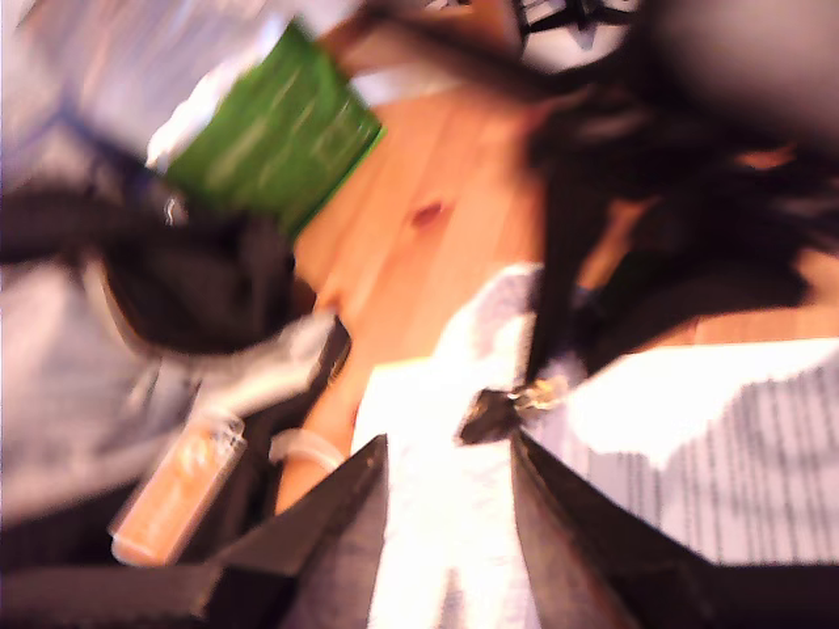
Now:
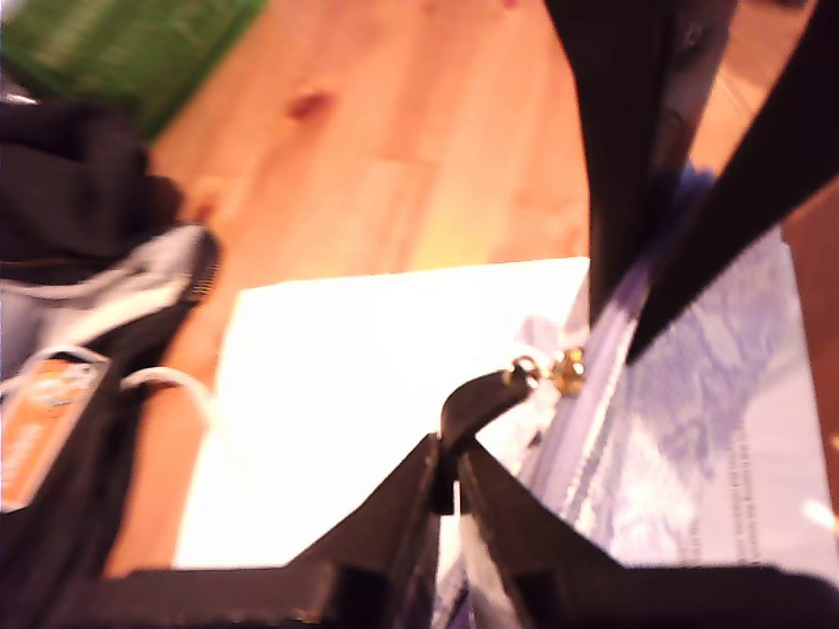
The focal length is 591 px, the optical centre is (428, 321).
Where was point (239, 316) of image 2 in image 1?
[366, 394]
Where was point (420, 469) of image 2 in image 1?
on the gripper
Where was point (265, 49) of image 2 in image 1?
[385, 170]
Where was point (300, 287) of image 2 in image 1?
[422, 368]
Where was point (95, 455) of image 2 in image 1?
[241, 515]
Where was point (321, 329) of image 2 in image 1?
[443, 405]
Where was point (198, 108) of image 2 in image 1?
[327, 219]
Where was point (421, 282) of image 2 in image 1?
hidden
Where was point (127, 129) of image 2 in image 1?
[279, 236]
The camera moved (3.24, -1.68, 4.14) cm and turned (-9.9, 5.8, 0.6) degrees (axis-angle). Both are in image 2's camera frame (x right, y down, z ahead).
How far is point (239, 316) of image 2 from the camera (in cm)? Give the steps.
In image 1: (366, 394)
Lens distortion: small
With the camera's turn undone = (366, 394) rotated by (9.9, -5.8, -0.6) degrees = (305, 293)
Disparity in x = 305 - 239 = 66 px
Pixels from centre = 305 - 428 = -123 px
Depth = (focal length * move right - pixels from centre * move ahead) / disparity = (591 * 3.24 - (-123) * 4.14) / 66 = (1914.84 - (-509.22)) / 66 = 2424.06 / 66 = 36.7 cm
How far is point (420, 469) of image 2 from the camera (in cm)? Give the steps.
In image 1: it moves with the camera, so can't triangulate
Depth by eye ~ 11.0 cm
